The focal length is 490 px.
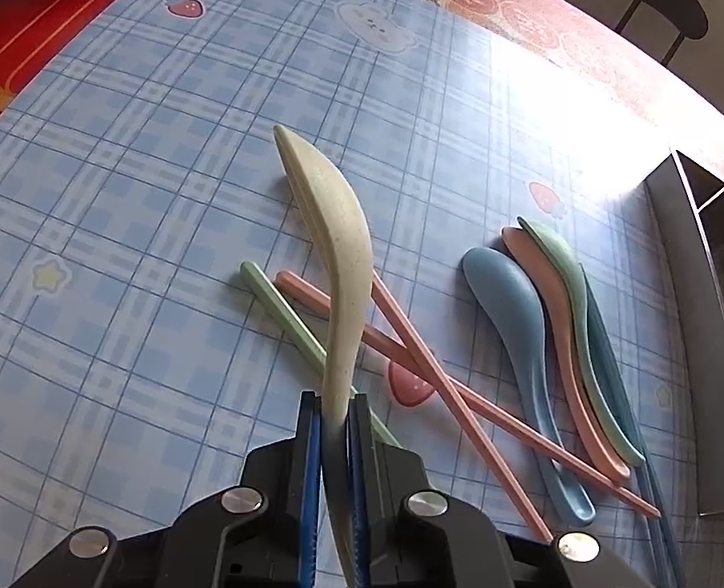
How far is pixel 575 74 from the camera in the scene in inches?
15.89

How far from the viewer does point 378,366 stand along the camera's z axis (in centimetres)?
20.8

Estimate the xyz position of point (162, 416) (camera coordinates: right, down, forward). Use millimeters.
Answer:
(-73, 46, 169)

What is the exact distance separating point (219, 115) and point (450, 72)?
0.575 ft

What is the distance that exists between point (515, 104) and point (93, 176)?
0.29 meters

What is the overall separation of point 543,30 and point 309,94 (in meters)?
0.31

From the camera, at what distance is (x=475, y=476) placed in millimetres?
199

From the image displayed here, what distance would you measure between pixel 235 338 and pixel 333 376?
3.51 inches

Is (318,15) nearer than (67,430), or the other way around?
(67,430)

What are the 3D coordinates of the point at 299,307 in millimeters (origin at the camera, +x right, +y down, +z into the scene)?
(-26, 6, 207)

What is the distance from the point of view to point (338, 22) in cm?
31.2

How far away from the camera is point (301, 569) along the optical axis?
0.07 m

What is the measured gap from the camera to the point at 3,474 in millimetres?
136

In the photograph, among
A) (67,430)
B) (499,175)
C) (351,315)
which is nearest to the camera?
(351,315)

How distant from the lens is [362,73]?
11.50 inches

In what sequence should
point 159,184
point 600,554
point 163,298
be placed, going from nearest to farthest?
point 600,554
point 163,298
point 159,184

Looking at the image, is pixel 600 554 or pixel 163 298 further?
pixel 163 298

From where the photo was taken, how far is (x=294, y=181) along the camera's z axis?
12.2cm

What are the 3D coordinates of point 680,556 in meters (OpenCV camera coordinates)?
(0.187, 0.152, 0.212)

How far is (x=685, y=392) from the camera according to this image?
26.8 cm

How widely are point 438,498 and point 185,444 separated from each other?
118 mm

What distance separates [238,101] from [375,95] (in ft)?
0.28

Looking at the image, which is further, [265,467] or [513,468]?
[513,468]
